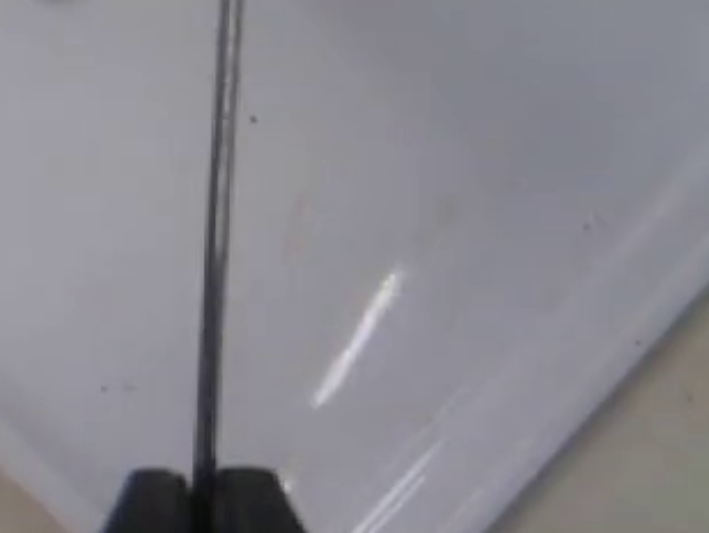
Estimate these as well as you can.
the surface at [40, 171] camera distance ... 9.0 inches
the surface at [223, 318] distance from lens ... 9.2 inches
measured distance the surface at [457, 442] to the surface at [40, 8] ... 4.9 inches
viewer distance to the surface at [645, 242] ... 9.8 inches
Euclidean distance the surface at [326, 394] to the surface at [40, 171] ... 3.0 inches
the surface at [457, 442] observed depth ... 9.4 inches
depth at the surface at [40, 8] ... 9.1 inches
